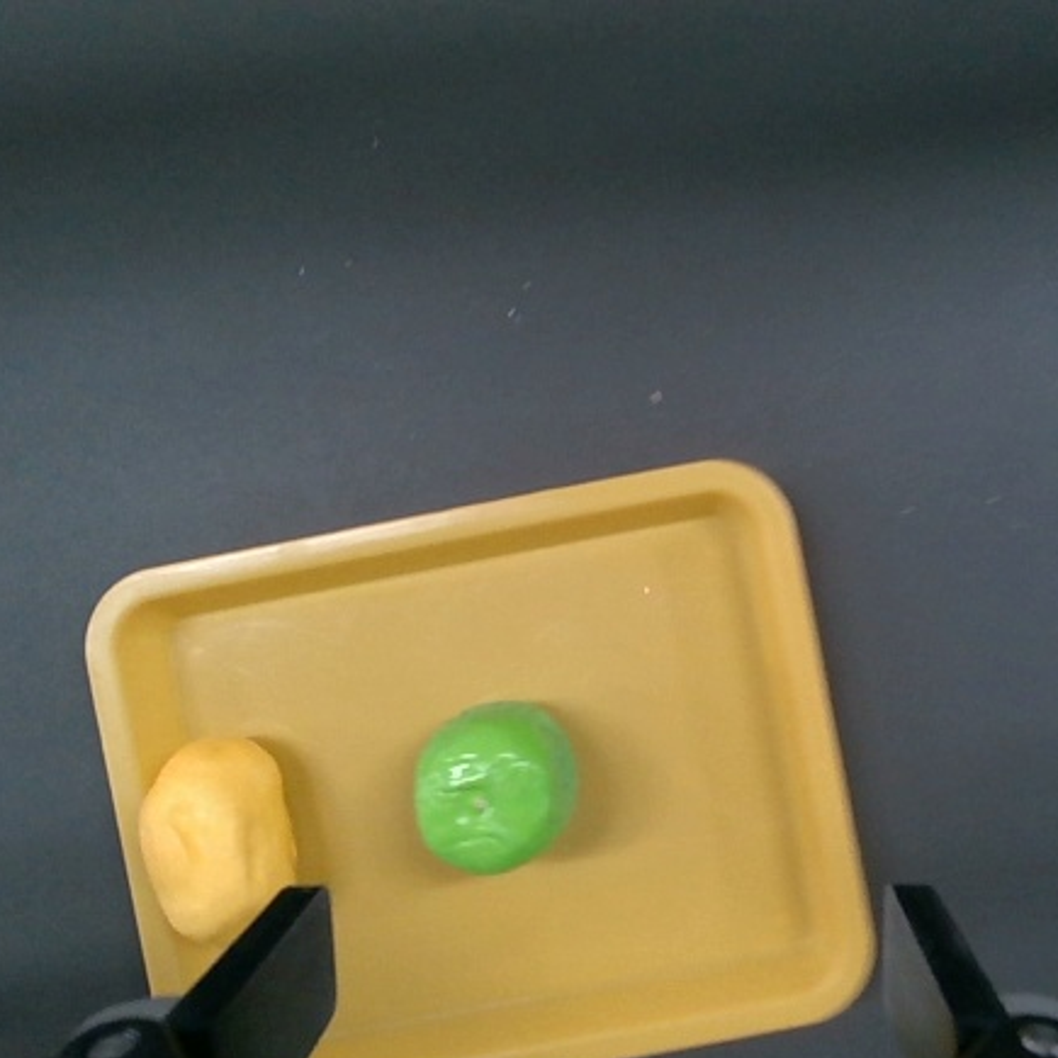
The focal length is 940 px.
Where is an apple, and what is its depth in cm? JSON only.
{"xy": [494, 781], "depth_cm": 38.2}
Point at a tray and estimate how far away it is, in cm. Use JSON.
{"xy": [672, 611], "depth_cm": 45.4}
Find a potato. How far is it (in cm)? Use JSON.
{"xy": [215, 830], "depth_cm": 39.5}
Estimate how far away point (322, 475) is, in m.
0.453
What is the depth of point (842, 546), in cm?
45.7
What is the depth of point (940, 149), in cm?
45.8
